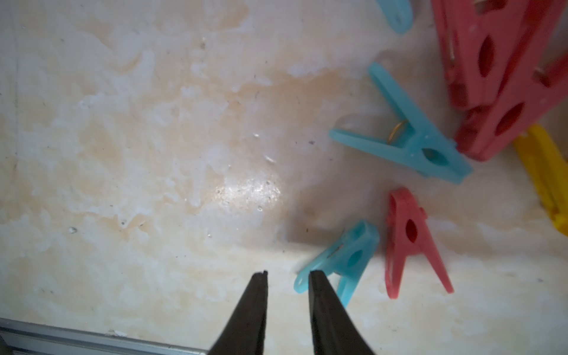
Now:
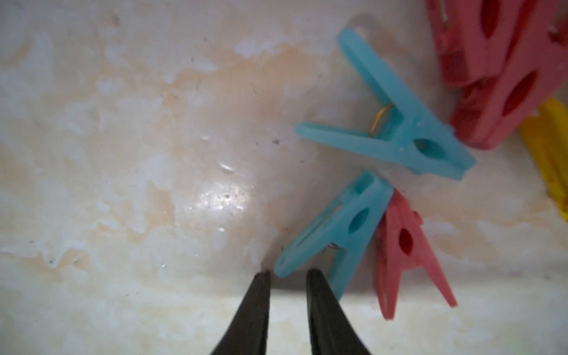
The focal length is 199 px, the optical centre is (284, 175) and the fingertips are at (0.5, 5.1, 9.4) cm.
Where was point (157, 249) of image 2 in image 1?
[206, 221]
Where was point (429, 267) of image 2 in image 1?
[429, 255]
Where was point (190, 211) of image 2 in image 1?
[237, 192]
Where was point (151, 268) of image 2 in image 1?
[199, 236]
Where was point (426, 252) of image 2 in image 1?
[428, 242]
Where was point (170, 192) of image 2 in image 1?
[224, 175]
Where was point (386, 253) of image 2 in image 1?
[394, 239]
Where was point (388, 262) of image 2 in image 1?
[395, 247]
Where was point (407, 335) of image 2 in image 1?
[409, 319]
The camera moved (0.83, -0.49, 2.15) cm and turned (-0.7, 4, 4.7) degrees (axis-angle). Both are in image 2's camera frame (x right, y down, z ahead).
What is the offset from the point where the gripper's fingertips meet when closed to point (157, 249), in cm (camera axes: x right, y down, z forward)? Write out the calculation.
Same point in image 1: (206, 221)
Lens distortion: small
Corrected for the turn = (206, 221) rotated by (0.7, -4, -4.7) degrees = (194, 227)
Shift in x = 194 - 157 = 37 px
Pixels from centre = 194 - 284 = -90 px
Depth = (focal length × move right - pixels from centre × move ahead) / shift = (199 × 0.83 - (-90) × 2.15) / 37 = (165.17 - (-193.5)) / 37 = 358.67 / 37 = 9.7 cm
Right of the camera ≈ -6.2 cm
Down from the camera ≈ 3.4 cm
From the fingertips = (right, down, depth) - fingertips = (-6.2, 3.4, 9.7) - (0.5, 5.1, 9.4) = (-6.7, -1.7, 0.3) cm
Between the fingers? no
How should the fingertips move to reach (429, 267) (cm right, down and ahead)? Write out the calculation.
Same point in image 1: (429, 255)
Lens distortion: small
Corrected for the turn = (429, 255) rotated by (0.7, -4, -4.7) degrees = (414, 238)
Shift in y = 238 - 267 = -29 px
Pixels from centre = 238 - 175 = 63 px
Depth = (focal length × move down - pixels from centre × move ahead) / shift = (199 × (-0.49) - 63 × 2.15) / (-29) = (-97.51 - 135.45) / (-29) = -232.96 / (-29) = 8.0 cm
Right of the camera ≈ 5.8 cm
Down from the camera ≈ 3.5 cm
From the fingertips = (right, down, depth) - fingertips = (5.8, 3.5, 8.0) - (0.5, 5.1, 9.4) = (5.3, -1.6, -1.4) cm
Between the fingers? no
